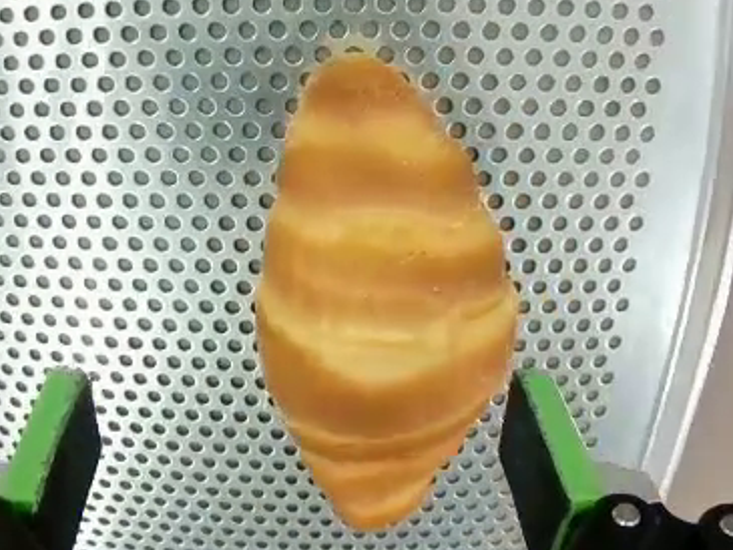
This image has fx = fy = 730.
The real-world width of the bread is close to 2.6 inches.
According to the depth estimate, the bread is 6.6 inches from the camera.
